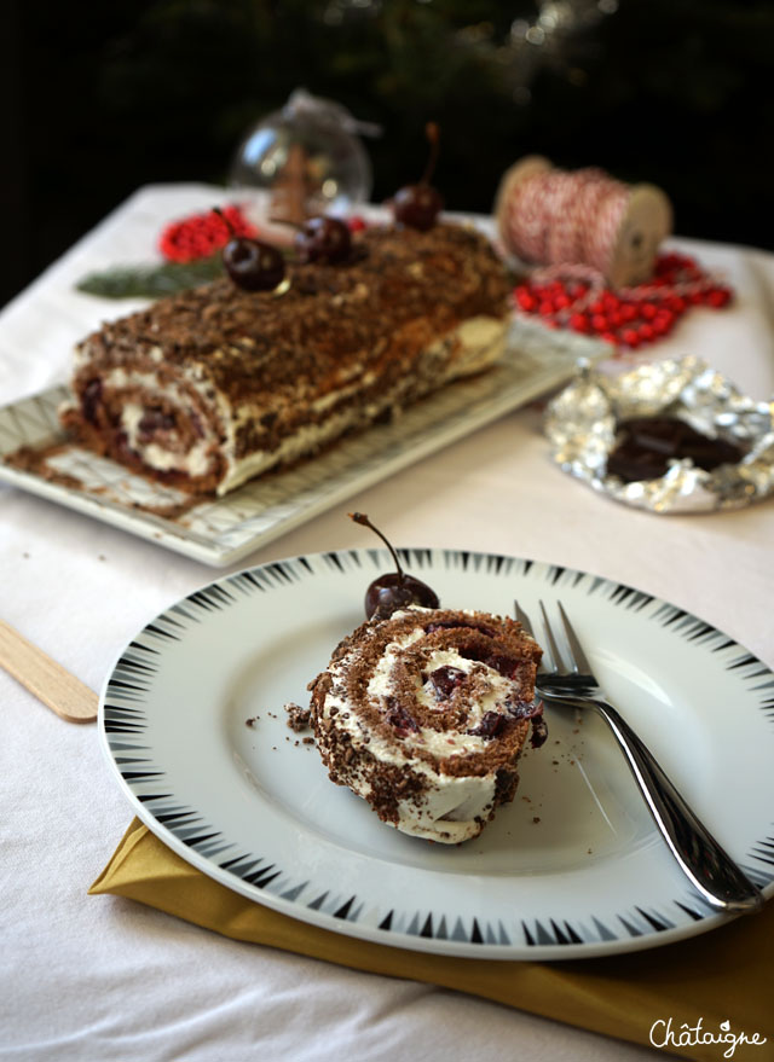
How wide is the wooden twine spool at (582, 220), so I know how far to open the claw?
Answer: 6.5 centimeters
How wide is the yule log cake at (287, 358), so I know how far to open the claw?
Answer: 8.6 centimeters
How wide is the spiral cake swirl at (428, 718), so I know how far to open the claw?
Answer: 8.6 centimeters
Estimate how far the wooden twine spool at (582, 220) lies from the spiral cake swirl at (428, 718) in the physical scene.
Answer: 56.9 centimeters
Figure out the length of the wooden twine spool at (582, 220).
Answer: 11.5 centimeters
